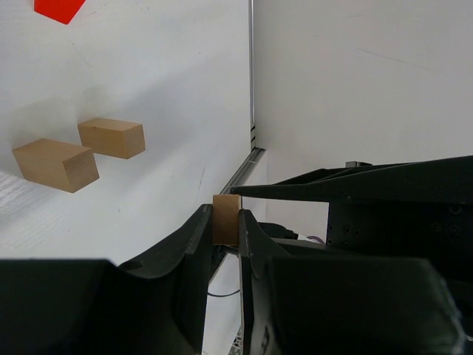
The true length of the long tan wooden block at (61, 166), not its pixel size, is 5.7 cm.
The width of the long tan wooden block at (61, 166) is 3.3 cm.
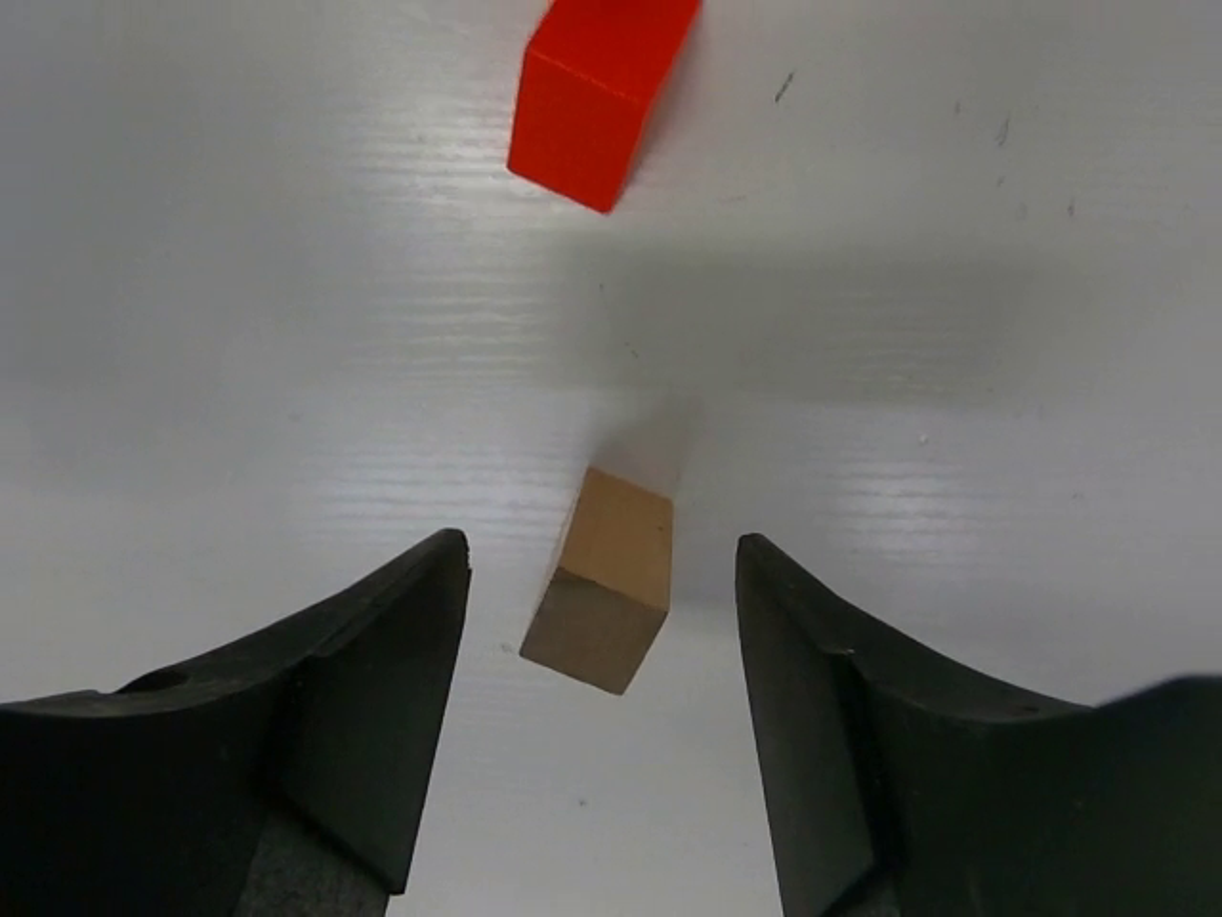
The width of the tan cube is 2.4 cm.
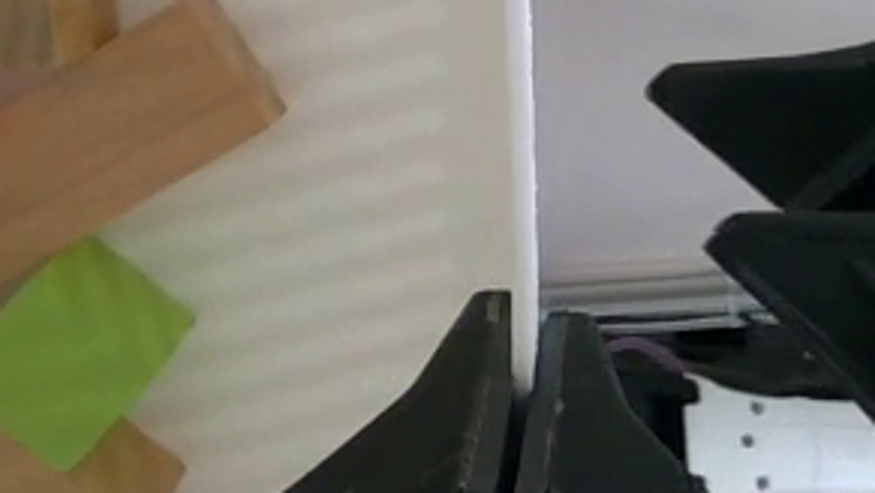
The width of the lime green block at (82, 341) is 3.7 cm.
